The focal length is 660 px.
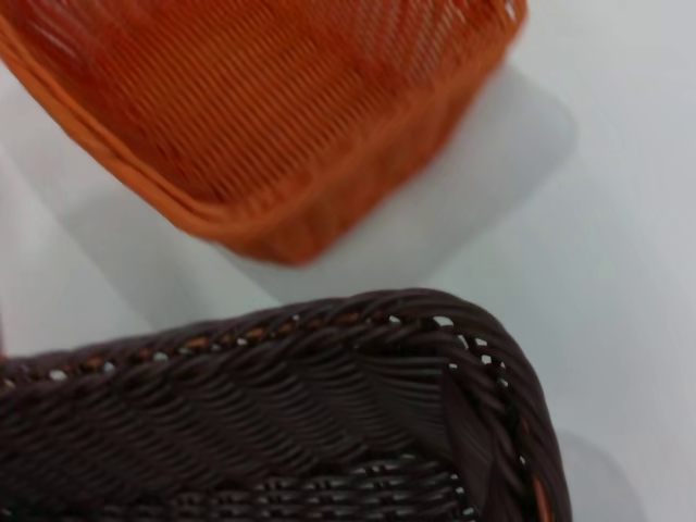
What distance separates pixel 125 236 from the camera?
0.38m

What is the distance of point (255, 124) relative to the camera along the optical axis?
1.305 feet

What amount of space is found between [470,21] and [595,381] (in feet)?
0.62

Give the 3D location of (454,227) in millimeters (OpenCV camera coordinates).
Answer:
(54, -19, 358)

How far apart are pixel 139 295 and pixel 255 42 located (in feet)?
0.60

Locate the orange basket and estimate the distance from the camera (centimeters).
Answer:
(284, 98), 40.5 centimeters

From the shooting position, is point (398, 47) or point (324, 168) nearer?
point (324, 168)

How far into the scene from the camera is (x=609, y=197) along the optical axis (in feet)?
1.17

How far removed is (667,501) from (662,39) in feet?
0.91

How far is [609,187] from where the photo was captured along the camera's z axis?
35.9 cm

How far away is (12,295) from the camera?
1.217 feet

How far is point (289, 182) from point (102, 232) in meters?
0.16

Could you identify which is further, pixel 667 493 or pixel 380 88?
pixel 380 88

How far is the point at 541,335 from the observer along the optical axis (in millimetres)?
319

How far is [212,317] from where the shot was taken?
34.7 cm

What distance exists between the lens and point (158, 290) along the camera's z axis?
36.0 centimetres

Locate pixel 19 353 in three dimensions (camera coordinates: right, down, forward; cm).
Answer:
(-17.8, 4.8, 35.2)

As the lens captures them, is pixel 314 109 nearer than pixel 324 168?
No
